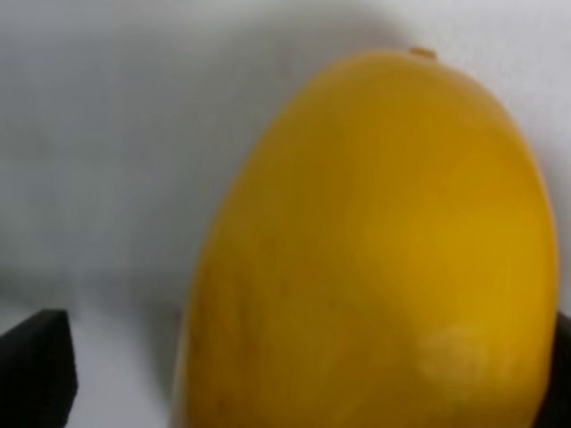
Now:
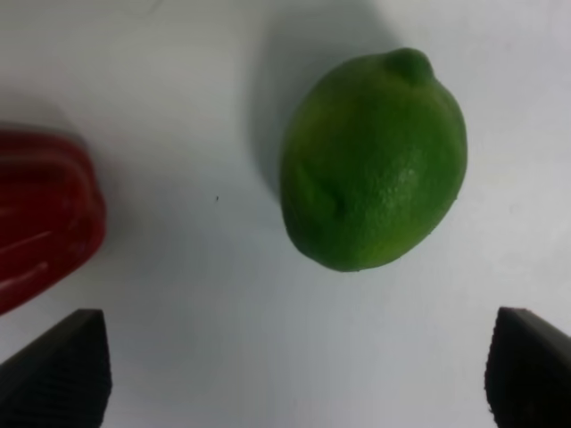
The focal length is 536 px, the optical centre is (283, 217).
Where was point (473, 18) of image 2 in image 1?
out of view
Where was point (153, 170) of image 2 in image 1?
out of view
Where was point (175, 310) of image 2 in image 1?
out of view
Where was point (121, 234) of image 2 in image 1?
out of view
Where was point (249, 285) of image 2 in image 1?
out of view
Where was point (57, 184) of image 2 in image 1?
out of view
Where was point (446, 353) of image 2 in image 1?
out of view
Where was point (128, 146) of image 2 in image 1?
out of view
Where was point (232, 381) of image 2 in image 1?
out of view
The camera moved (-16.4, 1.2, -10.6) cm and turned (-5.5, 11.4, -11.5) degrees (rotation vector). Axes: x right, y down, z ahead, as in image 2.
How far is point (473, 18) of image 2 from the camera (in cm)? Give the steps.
Same point in image 1: out of view, so can't triangulate
Estimated depth: about 19.7 cm
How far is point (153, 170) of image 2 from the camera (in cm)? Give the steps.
Same point in image 1: out of view, so can't triangulate
Estimated depth: about 23.8 cm
